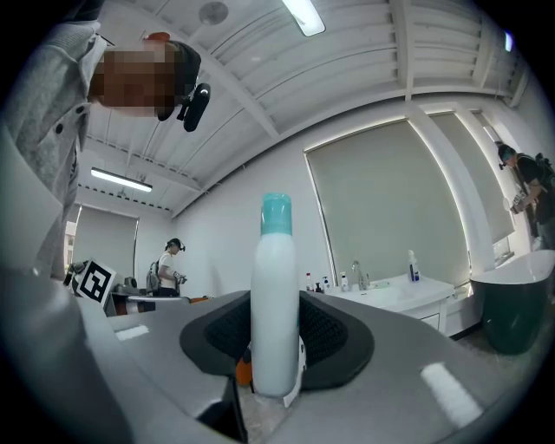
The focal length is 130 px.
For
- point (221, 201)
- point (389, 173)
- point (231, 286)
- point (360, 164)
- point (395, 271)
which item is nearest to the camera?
point (395, 271)

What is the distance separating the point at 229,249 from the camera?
179.6 centimetres

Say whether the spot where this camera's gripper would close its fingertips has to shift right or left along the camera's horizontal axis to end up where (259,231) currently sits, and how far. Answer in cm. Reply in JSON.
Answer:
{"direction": "left", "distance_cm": 21.8}

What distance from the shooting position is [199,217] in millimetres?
2411

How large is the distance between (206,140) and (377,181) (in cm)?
220.1

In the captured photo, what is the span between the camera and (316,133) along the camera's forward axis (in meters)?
1.49

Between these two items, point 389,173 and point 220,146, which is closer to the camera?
point 389,173

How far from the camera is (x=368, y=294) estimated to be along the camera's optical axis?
789 millimetres

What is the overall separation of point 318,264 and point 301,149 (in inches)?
55.15

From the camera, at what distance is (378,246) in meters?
1.07

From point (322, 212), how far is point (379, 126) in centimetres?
139.6

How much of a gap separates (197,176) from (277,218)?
2.67m

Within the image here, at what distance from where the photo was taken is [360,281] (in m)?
0.90

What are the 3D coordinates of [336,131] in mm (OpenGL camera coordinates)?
(723, 1159, -1359)

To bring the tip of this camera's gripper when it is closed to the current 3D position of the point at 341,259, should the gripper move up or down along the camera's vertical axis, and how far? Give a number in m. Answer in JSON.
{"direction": "down", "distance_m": 0.307}

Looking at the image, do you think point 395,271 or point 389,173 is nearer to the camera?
point 395,271

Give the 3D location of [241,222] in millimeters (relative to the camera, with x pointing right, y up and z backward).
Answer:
(-505, 23, -1777)

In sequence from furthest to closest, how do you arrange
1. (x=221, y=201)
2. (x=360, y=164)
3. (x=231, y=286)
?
(x=221, y=201), (x=231, y=286), (x=360, y=164)

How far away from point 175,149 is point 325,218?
2284 millimetres

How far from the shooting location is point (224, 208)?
6.667 ft

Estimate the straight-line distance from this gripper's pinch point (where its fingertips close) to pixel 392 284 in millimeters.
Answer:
1152

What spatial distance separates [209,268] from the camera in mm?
1960

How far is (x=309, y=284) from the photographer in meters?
1.02

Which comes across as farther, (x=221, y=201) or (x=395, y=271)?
(x=221, y=201)

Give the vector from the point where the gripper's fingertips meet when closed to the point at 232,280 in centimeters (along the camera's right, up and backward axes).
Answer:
(-61.1, -72.0, -155.8)

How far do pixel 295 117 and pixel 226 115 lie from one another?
85.6cm

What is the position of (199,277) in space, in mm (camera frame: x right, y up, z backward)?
(-1430, -959, -2076)
